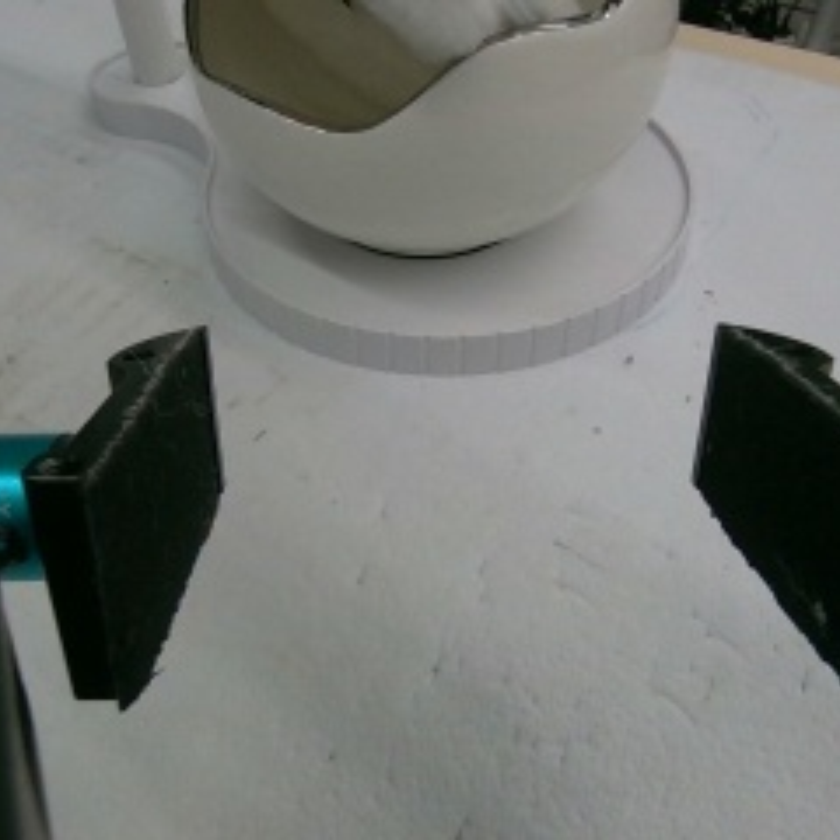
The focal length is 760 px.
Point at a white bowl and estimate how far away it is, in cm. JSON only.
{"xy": [428, 159], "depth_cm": 17.9}
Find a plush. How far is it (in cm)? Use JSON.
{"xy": [442, 40], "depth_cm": 16.0}
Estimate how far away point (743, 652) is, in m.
0.16
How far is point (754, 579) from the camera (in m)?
0.17
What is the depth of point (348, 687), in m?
0.16
